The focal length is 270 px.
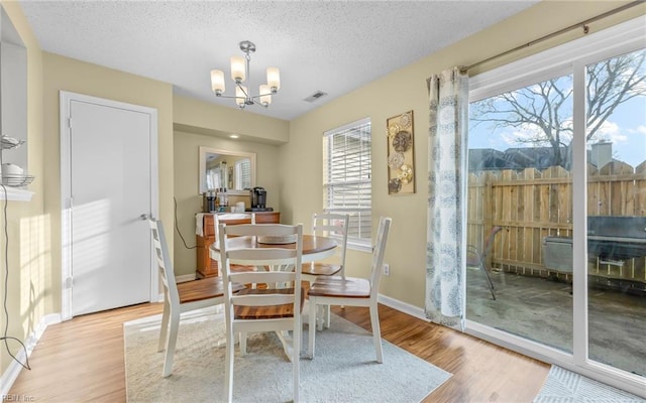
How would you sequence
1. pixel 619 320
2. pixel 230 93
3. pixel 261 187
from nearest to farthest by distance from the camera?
1. pixel 619 320
2. pixel 230 93
3. pixel 261 187

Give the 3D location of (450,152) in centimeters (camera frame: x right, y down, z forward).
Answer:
(109, -42, 230)

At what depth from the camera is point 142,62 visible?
2717mm

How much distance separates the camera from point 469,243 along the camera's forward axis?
7.97 feet

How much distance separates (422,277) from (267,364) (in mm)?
1614

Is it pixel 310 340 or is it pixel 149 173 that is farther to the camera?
pixel 149 173

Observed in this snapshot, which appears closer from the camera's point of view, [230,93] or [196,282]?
[196,282]

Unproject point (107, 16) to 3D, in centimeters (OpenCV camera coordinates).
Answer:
(-164, -141, 205)

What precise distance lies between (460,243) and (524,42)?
62.5 inches

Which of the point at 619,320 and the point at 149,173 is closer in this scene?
the point at 619,320

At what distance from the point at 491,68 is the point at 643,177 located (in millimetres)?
1240

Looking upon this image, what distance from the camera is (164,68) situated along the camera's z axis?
2.82 meters

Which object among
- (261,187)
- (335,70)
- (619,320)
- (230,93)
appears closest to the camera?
(619,320)

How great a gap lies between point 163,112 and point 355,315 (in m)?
3.10

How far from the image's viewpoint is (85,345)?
7.03 feet

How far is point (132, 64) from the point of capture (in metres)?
2.76

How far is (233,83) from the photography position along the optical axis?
3.23 metres

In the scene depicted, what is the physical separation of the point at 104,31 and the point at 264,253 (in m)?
2.37

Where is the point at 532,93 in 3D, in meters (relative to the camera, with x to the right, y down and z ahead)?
(1.62, -0.84, 2.09)

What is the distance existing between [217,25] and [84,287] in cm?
278

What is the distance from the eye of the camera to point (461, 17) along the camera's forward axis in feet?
6.86

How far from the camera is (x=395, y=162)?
9.66 feet

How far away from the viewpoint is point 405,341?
2.20 m
